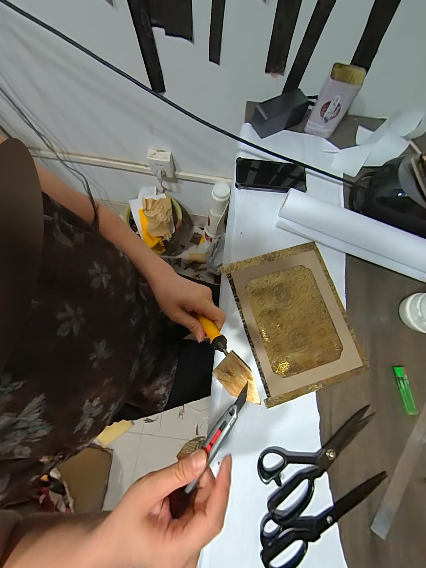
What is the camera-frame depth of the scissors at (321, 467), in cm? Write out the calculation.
Edge pixels: (368, 404), (279, 524)
Real size across the view ≈ 25.6 cm
Apparent size = √((368 - 279)² + (524 - 404)²) = 149 px
Focal length ≈ 210 px
Distance = focal length · real size / apparent size = 210 · 25.6 / 149 = 36.1 cm
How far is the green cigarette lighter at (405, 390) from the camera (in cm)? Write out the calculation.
Edge pixels: (397, 365), (412, 415)
Real size across the view ≈ 9.9 cm
Apparent size = √((412 - 397)² + (415 - 365)²) = 52 px
Distance = focal length · real size / apparent size = 210 · 9.9 / 52 = 40.0 cm
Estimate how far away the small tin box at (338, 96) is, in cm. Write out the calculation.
Edge pixels: (352, 65), (316, 135)
Real size across the view ≈ 18.7 cm
Apparent size = √((352 - 316)² + (135 - 65)²) = 79 px
Distance = focal length · real size / apparent size = 210 · 18.7 / 79 = 49.7 cm
